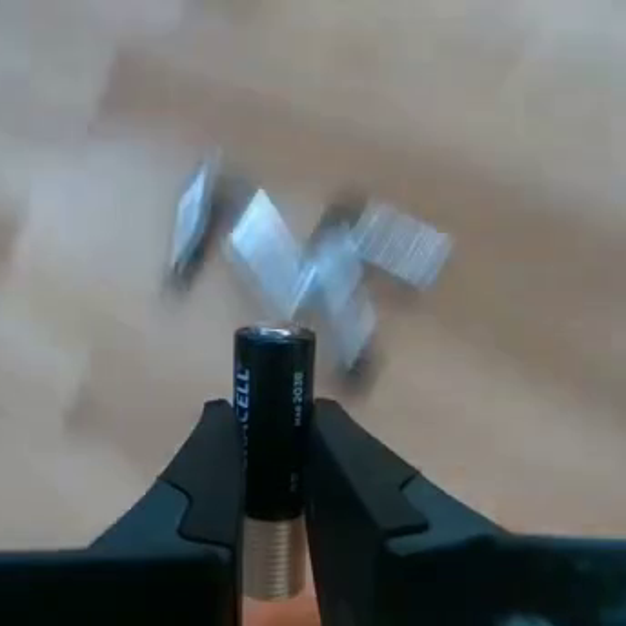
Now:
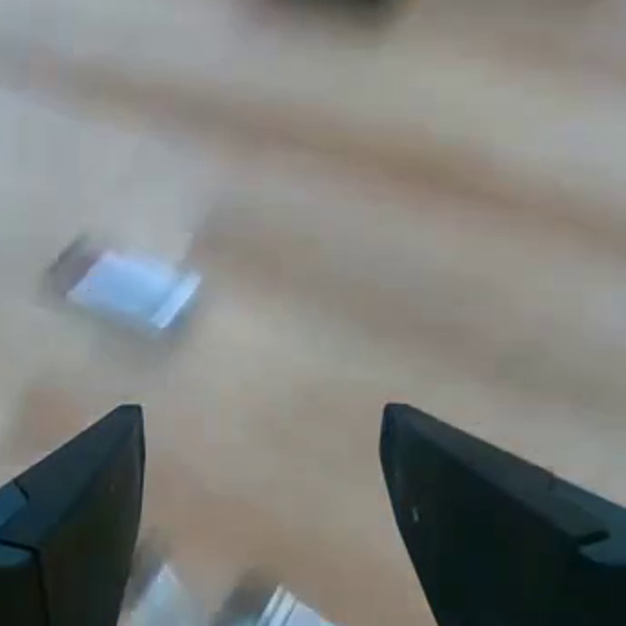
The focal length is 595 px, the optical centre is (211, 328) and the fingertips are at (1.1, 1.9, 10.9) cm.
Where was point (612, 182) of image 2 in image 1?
out of view
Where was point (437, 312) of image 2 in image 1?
out of view
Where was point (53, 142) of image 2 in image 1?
out of view
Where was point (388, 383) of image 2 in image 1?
out of view
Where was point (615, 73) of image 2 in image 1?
out of view
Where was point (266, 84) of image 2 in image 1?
out of view
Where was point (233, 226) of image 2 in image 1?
out of view
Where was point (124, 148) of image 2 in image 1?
out of view
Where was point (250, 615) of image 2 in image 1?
[346, 222]
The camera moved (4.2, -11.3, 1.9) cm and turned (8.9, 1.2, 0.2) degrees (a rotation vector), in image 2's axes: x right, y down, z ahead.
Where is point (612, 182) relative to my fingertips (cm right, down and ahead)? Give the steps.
In image 1: out of view, so can't triangulate
Estimated depth ≈ 15.8 cm
Right of the camera ≈ 10.8 cm
Down from the camera ≈ -3.9 cm
Offset = (right, down, depth) - fingertips = (10.8, -3.9, 15.8) - (1.1, 1.9, 10.9) = (9.7, -5.8, 4.9) cm
Between the fingers? no
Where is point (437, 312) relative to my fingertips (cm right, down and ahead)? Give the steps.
In image 1: out of view, so can't triangulate
Estimated depth ≈ 17.3 cm
Right of the camera = (x - centre x) × depth / focal length = (437 - 211) × 17.3 / 595 = 6.6 cm
Down from the camera = (y - centre y) × depth / focal length = (312 - 328) × 17.3 / 595 = -0.5 cm
Offset = (right, down, depth) - fingertips = (6.6, -0.5, 17.3) - (1.1, 1.9, 10.9) = (5.5, -2.4, 6.4) cm
Between the fingers? no
